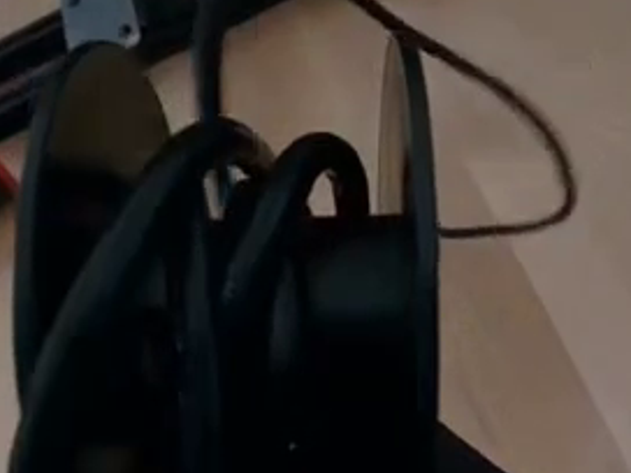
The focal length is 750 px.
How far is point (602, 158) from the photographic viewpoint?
1.190 ft

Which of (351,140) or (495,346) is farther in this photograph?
(351,140)

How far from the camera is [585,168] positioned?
363 millimetres

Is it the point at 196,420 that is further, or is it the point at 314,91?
the point at 314,91

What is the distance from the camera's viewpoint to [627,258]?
13.05 inches

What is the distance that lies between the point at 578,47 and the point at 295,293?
1.155ft

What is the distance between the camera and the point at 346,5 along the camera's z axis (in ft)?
1.565

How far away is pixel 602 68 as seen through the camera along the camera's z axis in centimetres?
39.1

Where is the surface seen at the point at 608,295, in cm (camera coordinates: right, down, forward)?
(12.9, 2.6, 32.5)

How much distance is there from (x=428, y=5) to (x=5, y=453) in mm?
345

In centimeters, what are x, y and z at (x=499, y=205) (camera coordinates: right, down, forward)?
(9.0, -1.5, 36.8)

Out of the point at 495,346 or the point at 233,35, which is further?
the point at 233,35

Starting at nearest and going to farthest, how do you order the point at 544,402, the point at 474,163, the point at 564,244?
1. the point at 544,402
2. the point at 564,244
3. the point at 474,163

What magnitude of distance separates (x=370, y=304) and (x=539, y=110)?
322 millimetres

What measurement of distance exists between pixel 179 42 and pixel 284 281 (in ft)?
1.373

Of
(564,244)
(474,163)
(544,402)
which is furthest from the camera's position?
(474,163)

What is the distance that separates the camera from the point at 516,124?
39.0cm

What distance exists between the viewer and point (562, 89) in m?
0.392

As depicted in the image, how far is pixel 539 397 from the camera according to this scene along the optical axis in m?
0.312

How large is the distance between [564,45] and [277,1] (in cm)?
18.7

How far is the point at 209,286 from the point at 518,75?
0.347 m

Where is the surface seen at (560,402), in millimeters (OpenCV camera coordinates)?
(103, 70, 308)

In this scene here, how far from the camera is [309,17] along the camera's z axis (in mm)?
483
